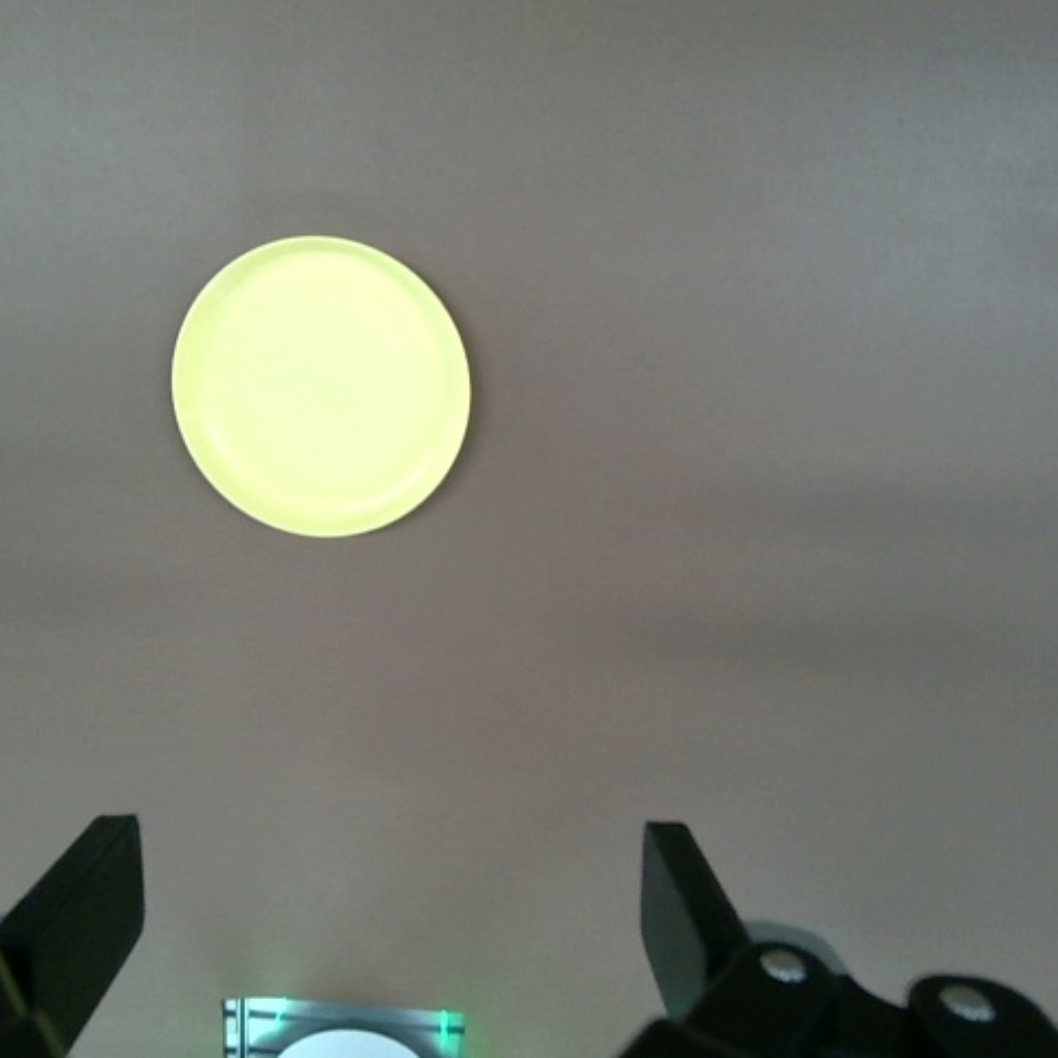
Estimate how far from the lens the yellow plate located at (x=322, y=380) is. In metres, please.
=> Maybe 0.544m.
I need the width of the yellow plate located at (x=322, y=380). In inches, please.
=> I'd put it at 7.4in.
